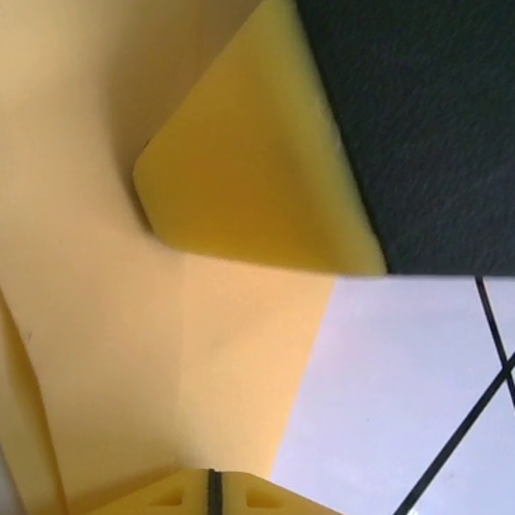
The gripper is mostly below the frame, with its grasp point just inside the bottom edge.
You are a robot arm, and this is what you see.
[request] Which way, and how far, should the hand shift sideways to be centered on the creased thin yellow paper sheet near (44, 67) (inches)?
[reply] left 1.0 in
[request] How much reach is still needed along the approach axis to get level with the creased thin yellow paper sheet near (44, 67) (inches)?
[reply] 0.8 in
[request] I'm the arm. In my wrist camera, how far is the creased thin yellow paper sheet near (44, 67) above or below where I'm pointing (inches)?
[reply] up 2.6 in
